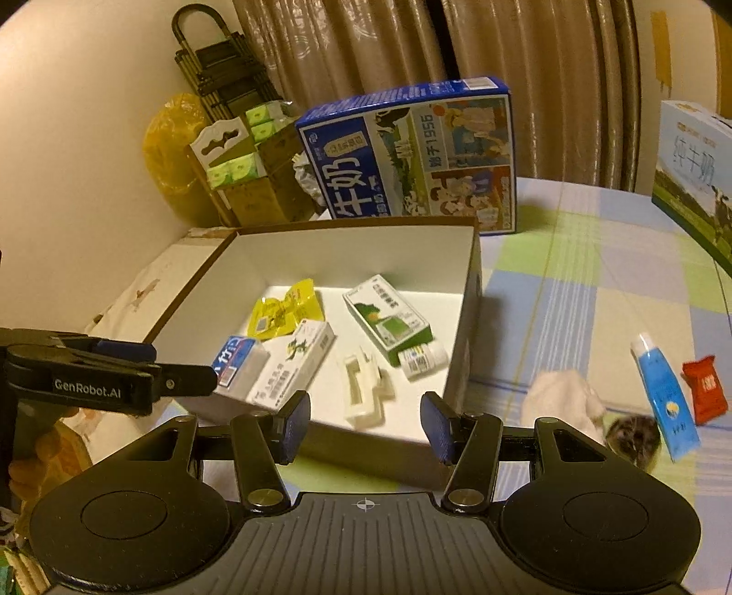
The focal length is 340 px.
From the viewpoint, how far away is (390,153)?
1.375 feet

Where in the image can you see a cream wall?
[78, 137]

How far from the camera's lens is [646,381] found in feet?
0.861

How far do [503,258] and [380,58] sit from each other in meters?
1.392

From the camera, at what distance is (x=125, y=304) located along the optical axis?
133.0cm

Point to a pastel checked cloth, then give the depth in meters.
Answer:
(590, 293), 0.369 meters

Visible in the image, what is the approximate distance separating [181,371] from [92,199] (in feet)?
5.192

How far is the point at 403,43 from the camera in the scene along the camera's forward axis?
1.126 metres

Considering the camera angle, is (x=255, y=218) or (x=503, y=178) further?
(x=255, y=218)

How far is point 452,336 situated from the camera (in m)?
0.388

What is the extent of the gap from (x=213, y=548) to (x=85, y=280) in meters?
1.751

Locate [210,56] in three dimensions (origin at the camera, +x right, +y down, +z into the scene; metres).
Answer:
(-0.839, -1.414, 1.316)

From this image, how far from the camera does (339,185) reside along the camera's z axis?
469mm

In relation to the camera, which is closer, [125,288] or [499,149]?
[499,149]

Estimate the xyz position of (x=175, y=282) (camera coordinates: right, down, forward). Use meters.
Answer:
(-0.801, -0.146, 1.289)

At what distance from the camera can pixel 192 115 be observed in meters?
1.245

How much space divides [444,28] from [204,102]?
120.0cm

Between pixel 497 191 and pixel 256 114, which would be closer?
pixel 497 191

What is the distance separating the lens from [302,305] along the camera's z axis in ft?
1.519
